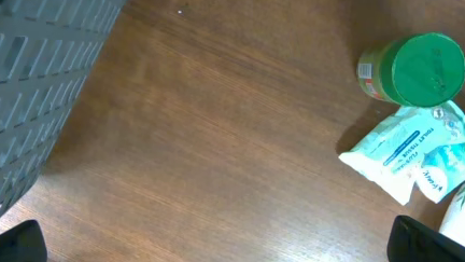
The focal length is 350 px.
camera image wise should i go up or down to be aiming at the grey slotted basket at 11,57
Up.

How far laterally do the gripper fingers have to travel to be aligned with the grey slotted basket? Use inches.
4.3 inches to the left.

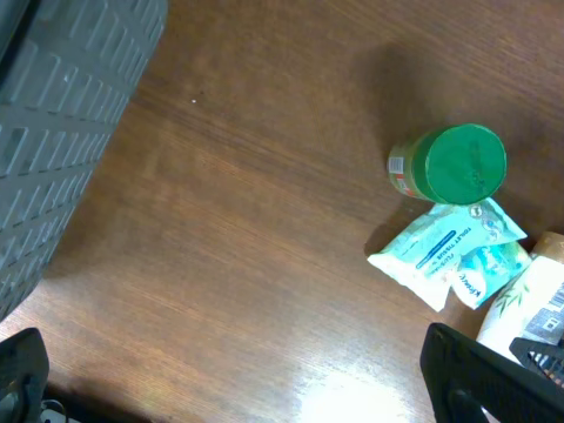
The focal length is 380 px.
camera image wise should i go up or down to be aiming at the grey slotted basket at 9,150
Up.

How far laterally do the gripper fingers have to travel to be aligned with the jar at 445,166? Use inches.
6.6 inches to the right.

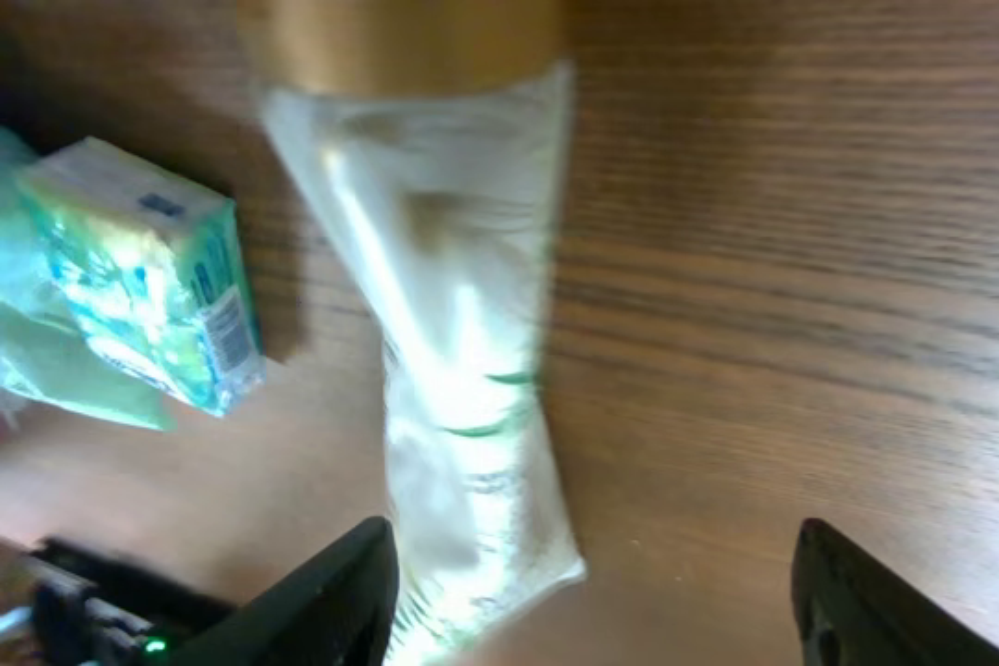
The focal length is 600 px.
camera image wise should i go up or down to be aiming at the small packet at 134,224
Up.

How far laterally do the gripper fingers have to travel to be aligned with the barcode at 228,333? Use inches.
4.4 inches to the left.

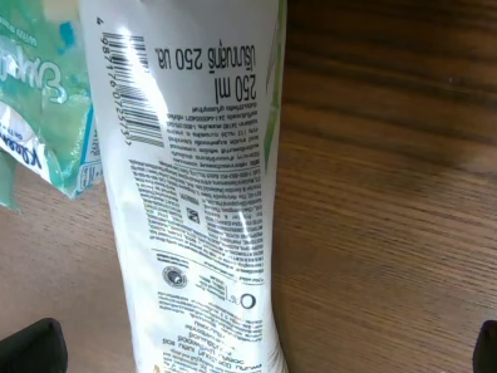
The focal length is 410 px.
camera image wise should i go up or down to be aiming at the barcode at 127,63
Up.

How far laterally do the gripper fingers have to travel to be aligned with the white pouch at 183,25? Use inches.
0.6 inches to the left.

